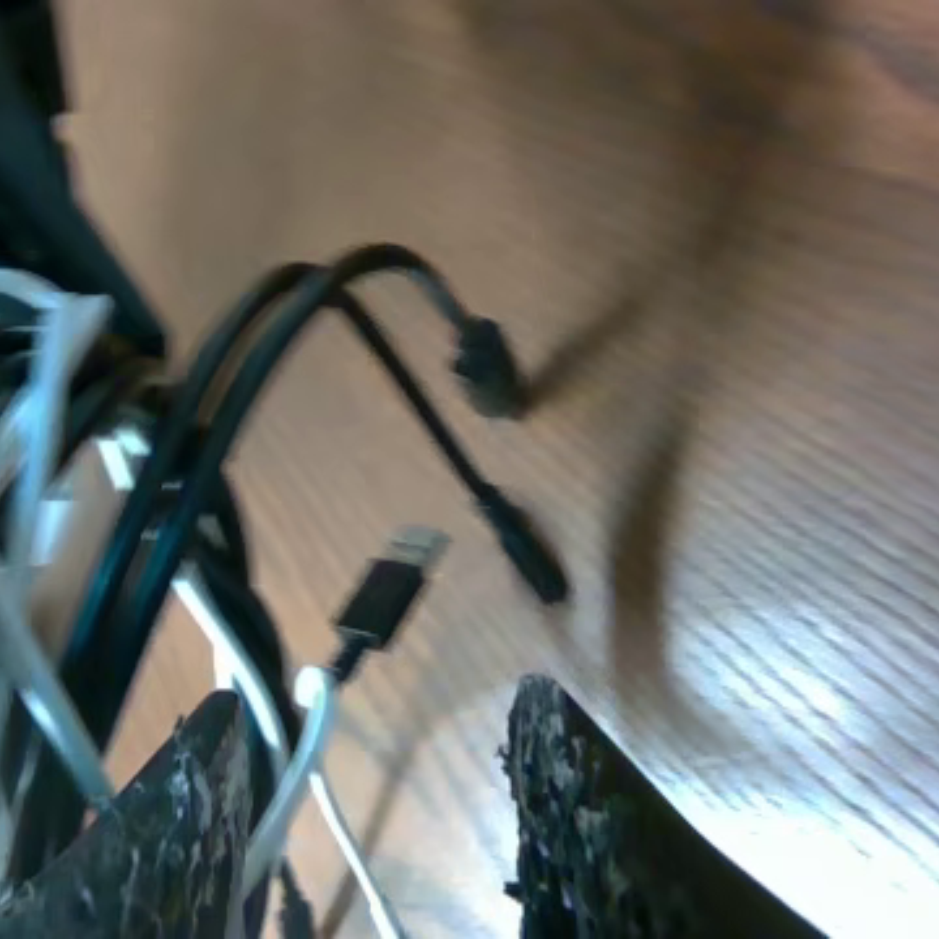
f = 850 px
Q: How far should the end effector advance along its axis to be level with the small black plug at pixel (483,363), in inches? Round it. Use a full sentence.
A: Along the tool axis, the small black plug at pixel (483,363) sits beyond the tool tip by 5 inches.
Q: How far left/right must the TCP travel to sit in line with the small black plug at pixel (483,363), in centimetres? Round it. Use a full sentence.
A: The lateral move that lines the hand up with the small black plug at pixel (483,363) is 3 centimetres to the right.
